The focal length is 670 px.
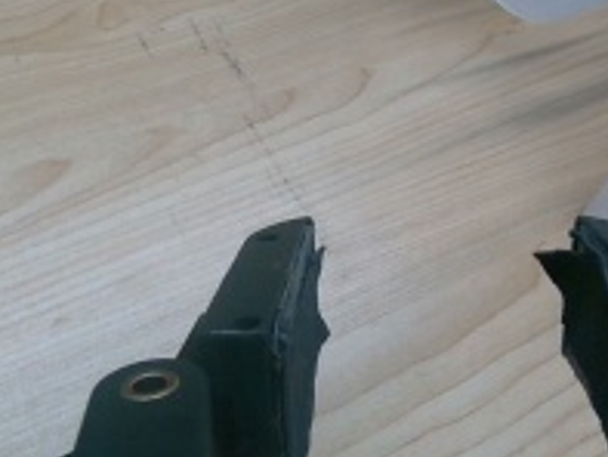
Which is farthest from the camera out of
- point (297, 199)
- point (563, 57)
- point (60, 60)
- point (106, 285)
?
point (563, 57)

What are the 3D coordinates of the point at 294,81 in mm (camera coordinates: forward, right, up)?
(262, -2, 55)

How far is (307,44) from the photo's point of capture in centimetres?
27.3

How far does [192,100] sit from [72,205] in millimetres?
58

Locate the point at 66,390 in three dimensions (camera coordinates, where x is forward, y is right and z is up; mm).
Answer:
(192, -65, -45)

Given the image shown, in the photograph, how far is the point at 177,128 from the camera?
0.801 ft

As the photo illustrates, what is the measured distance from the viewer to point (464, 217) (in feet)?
0.775

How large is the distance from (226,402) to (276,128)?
0.579ft

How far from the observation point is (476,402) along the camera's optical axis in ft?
0.652

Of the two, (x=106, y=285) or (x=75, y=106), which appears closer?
(x=106, y=285)

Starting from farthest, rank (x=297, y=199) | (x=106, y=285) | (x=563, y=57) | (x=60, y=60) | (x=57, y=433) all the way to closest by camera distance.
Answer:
(x=563, y=57) > (x=60, y=60) > (x=297, y=199) > (x=106, y=285) > (x=57, y=433)

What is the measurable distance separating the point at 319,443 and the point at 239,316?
116 mm

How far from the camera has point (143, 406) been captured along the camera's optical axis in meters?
0.073

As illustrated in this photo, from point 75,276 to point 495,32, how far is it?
0.198 m

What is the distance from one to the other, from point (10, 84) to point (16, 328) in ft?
0.301

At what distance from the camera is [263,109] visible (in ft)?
0.830

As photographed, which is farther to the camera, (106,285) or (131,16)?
(131,16)

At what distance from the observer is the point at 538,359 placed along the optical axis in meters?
0.209

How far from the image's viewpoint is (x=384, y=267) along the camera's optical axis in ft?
0.729

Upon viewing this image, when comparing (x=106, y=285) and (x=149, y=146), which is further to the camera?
(x=149, y=146)

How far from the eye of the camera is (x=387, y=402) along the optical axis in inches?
7.74

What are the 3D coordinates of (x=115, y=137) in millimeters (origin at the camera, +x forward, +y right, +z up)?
(239, -62, 30)

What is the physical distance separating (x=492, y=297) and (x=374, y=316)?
0.137 ft
